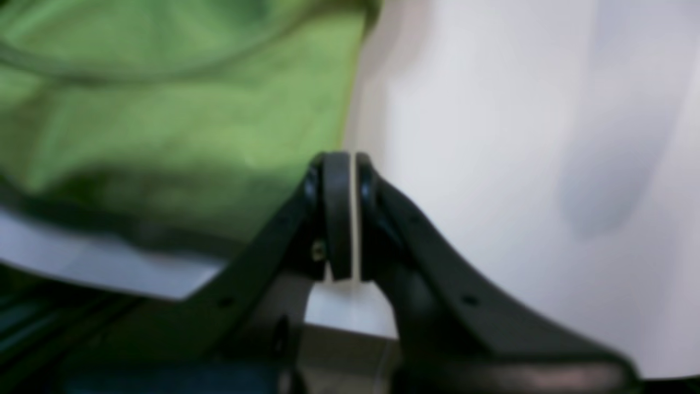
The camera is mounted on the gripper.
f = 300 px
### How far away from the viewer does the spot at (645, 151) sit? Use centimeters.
20.4 cm

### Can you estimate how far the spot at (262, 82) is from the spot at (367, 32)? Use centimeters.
6.8 cm

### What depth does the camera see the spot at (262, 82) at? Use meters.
0.160 m

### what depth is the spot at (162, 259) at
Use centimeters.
15.8 cm

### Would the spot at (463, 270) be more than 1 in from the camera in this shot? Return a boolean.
True

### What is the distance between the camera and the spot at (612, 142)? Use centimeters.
20.0 cm

